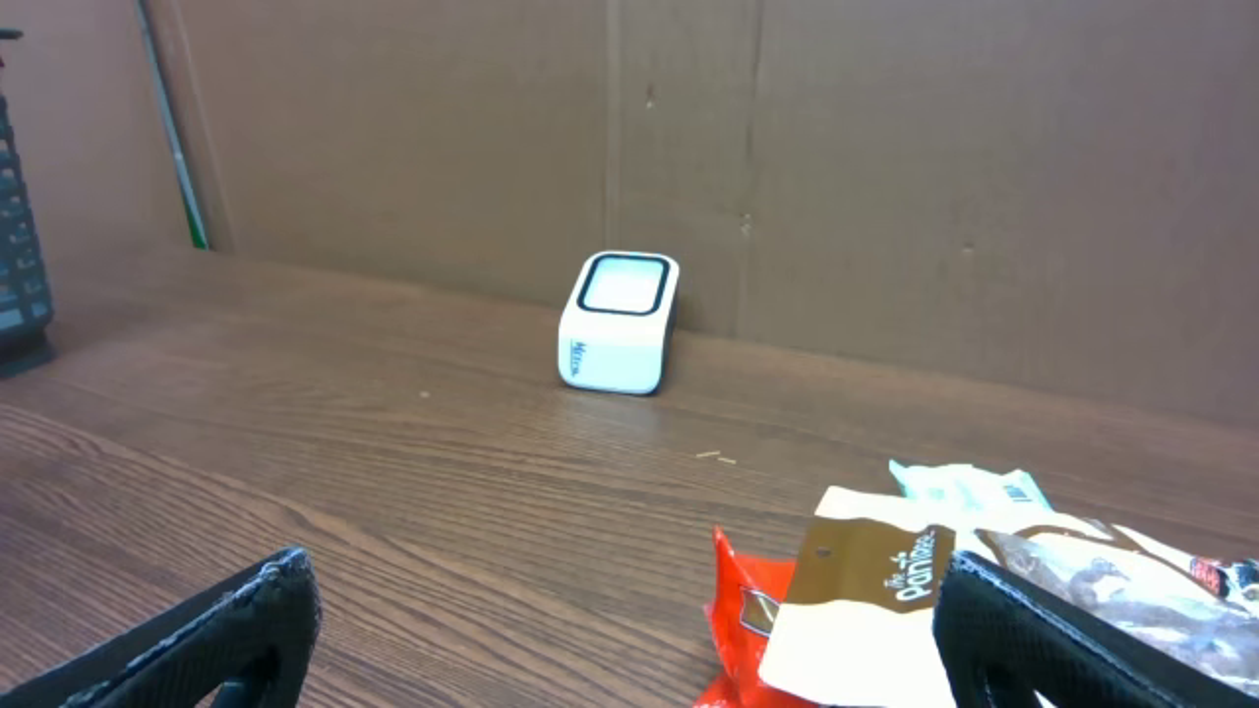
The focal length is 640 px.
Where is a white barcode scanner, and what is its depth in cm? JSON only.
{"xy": [618, 313], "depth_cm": 53.6}
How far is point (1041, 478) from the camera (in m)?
0.43
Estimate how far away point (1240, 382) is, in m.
0.49
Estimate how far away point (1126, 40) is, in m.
0.44
